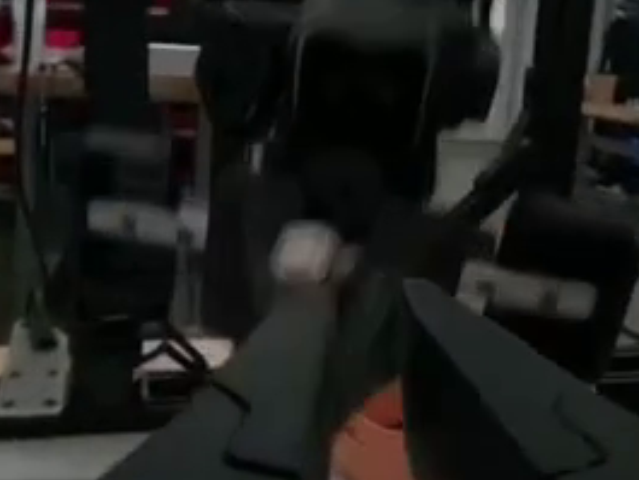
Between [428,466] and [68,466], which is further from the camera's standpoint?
[68,466]

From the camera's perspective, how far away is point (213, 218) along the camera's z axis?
24.3 cm

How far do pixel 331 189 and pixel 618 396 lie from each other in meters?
0.569

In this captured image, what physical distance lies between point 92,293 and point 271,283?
37.3cm

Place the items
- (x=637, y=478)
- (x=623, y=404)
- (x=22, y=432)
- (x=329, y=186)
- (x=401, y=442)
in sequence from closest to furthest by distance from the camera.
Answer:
(x=637, y=478) < (x=329, y=186) < (x=401, y=442) < (x=22, y=432) < (x=623, y=404)

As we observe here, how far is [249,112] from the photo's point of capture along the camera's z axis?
0.355 metres

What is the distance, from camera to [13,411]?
1.960ft

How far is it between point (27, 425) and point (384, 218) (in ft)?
1.475

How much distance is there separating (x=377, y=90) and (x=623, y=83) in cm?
521.2

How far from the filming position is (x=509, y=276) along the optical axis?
25.9 centimetres

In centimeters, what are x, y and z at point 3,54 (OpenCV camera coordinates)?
(-111.3, -65.2, 265.6)

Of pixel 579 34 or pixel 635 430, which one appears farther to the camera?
pixel 579 34

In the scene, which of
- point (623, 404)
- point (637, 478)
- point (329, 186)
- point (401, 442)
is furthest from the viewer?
point (623, 404)

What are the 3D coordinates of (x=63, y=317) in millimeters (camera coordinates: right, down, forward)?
(-194, 58, 589)

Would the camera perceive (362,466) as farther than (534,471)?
Yes

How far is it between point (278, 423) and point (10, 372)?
25.55 inches

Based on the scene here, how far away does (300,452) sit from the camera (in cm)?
6.3

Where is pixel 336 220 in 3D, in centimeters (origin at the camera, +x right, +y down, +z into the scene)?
(0.5, -0.6, 24.9)

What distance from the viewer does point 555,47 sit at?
0.628m

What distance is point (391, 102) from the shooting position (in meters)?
0.254

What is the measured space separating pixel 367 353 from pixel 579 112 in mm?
472

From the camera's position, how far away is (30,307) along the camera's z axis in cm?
75.1

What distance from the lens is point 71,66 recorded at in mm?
2554
